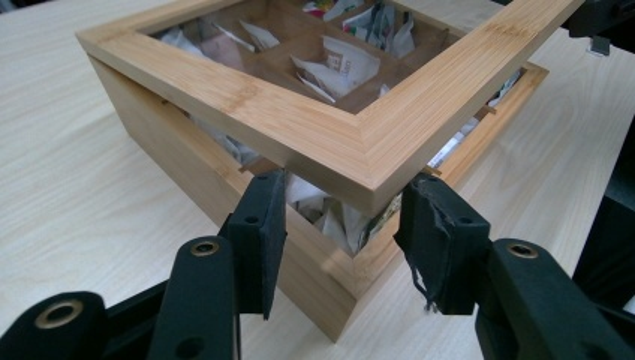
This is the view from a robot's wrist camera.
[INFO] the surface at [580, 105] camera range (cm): 33.5
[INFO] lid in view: yes
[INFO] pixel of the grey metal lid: no grey metal lid in view
